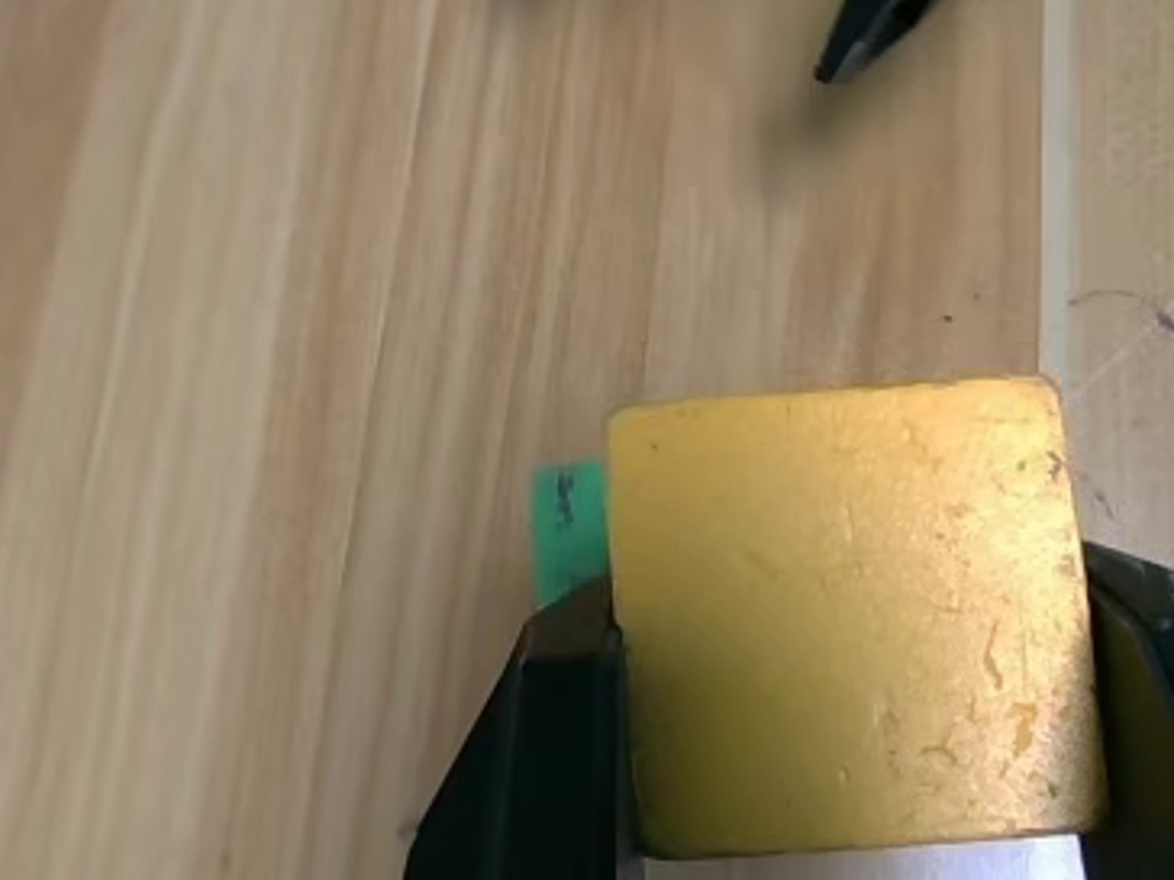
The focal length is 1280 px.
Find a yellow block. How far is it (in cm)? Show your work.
Pixel: (843, 565)
Endpoints: (627, 637), (1086, 599)
Size in the image = √((1086 − 627)² + (637 − 599)²) = 461 px
Physical size ≈ 3.9 cm
Distance = focal length × physical size ÷ size in the image = 1280 × 3.9 ÷ 461 = 10.8 cm
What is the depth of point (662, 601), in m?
0.112
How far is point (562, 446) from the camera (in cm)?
26.1
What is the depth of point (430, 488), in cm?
26.2
